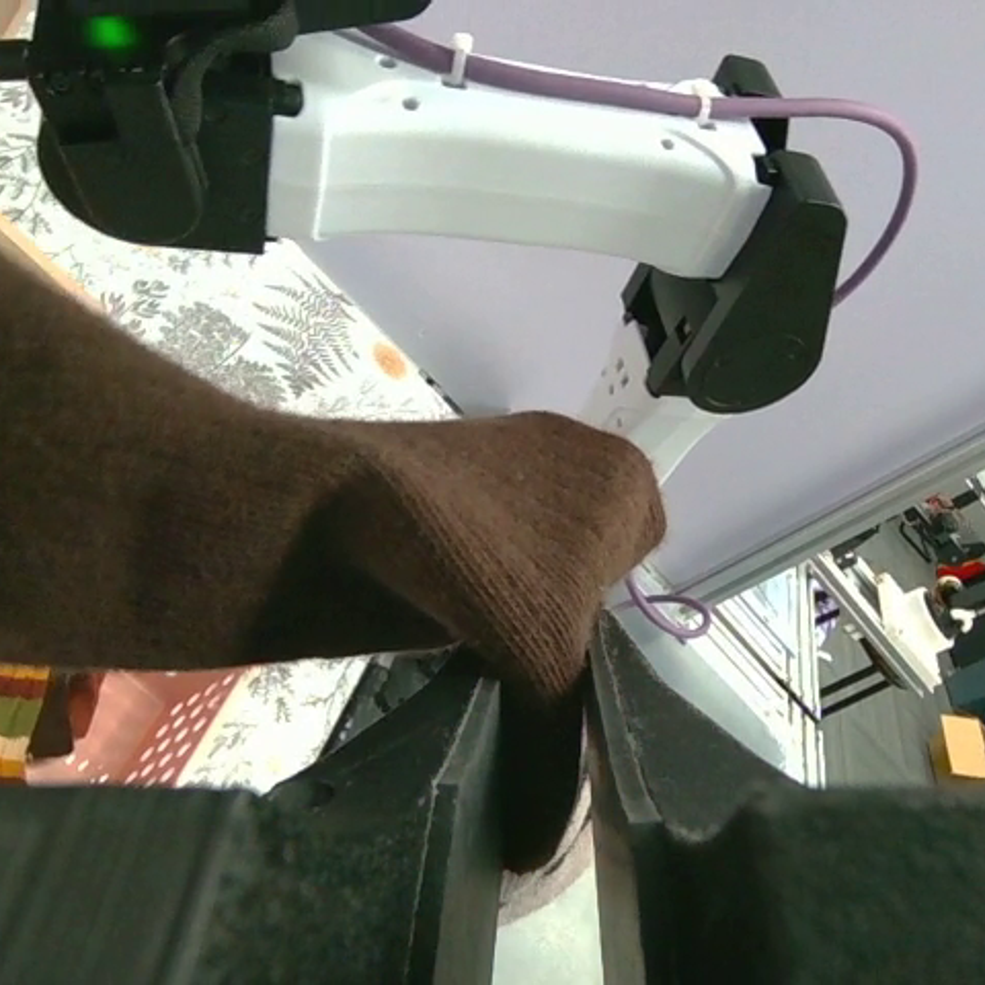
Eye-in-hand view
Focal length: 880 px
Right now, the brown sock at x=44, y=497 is 0.080 m from the gripper tips.
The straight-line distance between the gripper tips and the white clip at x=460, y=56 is 0.229 m.
